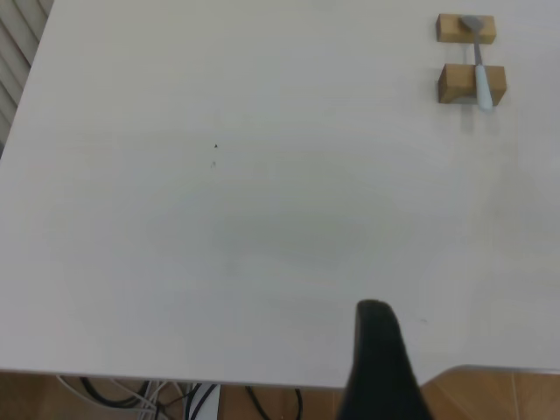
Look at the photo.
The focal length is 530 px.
**is the spot at pixel (48, 27) behind the spot at pixel (458, 399) depth-wise
(Y/N)**
N

**depth from camera for the spot at pixel (269, 14)
Roughly is fine.**
64 cm or so.

**In three-dimensional space, how far apart are the spot at pixel (448, 214) and the spot at pixel (521, 50)? Roughly is fine.**
Somewhere around 23 cm.

**Is it the spot at pixel (74, 349) or the spot at pixel (203, 34) that's farther from the camera?**
My answer is the spot at pixel (203, 34).

**farther from camera: the spot at pixel (521, 50) than the spot at pixel (448, 214)? (Y/N)**
Y

**The spot at pixel (269, 14) and the spot at pixel (74, 349): distance? Roughly is fine.**
About 43 cm, straight-line.

